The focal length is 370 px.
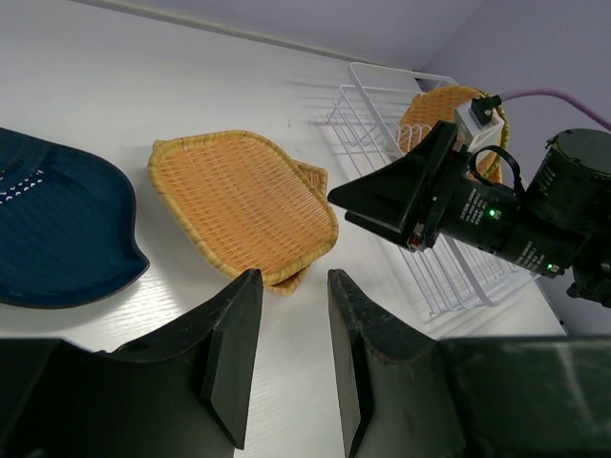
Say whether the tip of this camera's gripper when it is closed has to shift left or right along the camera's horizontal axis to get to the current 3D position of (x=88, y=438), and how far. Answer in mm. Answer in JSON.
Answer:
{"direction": "left", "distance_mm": 18}

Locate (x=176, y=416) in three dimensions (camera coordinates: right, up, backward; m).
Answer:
(-0.021, -0.029, -0.060)

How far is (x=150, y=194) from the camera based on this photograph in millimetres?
415

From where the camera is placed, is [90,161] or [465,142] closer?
[465,142]

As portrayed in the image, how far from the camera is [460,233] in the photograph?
1.076ft

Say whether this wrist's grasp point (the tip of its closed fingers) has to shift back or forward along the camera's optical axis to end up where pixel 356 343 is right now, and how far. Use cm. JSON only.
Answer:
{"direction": "back", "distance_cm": 7.3}

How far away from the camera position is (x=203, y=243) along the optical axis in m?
0.348

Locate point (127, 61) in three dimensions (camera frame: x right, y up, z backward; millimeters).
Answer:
(-241, 231, -494)

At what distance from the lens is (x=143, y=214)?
1.308 feet

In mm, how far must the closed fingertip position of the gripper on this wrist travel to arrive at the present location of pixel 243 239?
238

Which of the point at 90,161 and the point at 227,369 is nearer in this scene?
the point at 227,369

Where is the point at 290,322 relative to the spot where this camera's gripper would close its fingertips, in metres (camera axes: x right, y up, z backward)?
(-0.014, -0.084, -0.273)

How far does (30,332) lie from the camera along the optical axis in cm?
29.9

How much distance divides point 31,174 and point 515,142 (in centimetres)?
86.6

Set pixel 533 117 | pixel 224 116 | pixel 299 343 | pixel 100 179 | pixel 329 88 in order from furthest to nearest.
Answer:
pixel 533 117 → pixel 329 88 → pixel 224 116 → pixel 299 343 → pixel 100 179

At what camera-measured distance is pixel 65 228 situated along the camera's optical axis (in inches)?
13.30

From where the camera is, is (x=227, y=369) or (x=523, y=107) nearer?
(x=227, y=369)

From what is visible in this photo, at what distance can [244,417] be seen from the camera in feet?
0.372

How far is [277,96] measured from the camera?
2.025 feet

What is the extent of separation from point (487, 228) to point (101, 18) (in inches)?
22.08

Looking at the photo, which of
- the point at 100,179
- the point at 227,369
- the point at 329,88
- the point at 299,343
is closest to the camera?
the point at 227,369

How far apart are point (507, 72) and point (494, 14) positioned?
135 mm

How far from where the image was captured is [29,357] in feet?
0.109

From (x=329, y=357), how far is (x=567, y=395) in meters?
0.415

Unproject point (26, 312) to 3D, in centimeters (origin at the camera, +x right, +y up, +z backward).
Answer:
(-23.3, -6.4, -30.5)

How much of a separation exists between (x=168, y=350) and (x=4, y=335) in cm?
31.3

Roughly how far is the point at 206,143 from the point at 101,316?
0.218 metres
